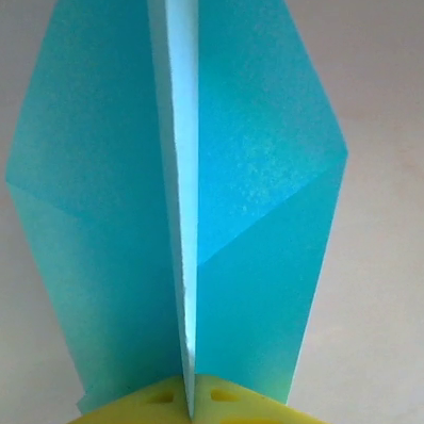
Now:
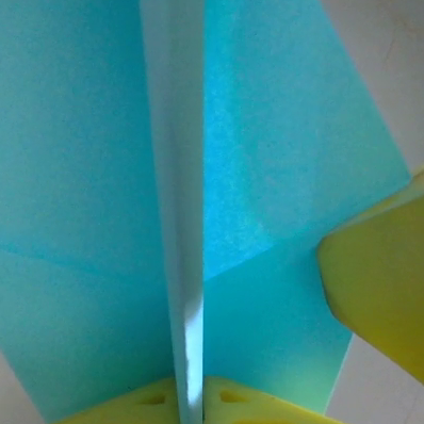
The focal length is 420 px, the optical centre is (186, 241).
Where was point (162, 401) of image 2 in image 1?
on the gripper
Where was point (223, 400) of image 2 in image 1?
on the gripper
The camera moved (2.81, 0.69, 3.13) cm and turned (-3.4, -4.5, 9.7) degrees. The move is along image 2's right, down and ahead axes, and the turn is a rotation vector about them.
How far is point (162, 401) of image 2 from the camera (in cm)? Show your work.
Match in image 1: it moves with the camera, so can't triangulate
Depth ≈ 7.8 cm
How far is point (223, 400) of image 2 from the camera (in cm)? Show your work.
Match in image 1: it moves with the camera, so can't triangulate
Depth ≈ 7.9 cm
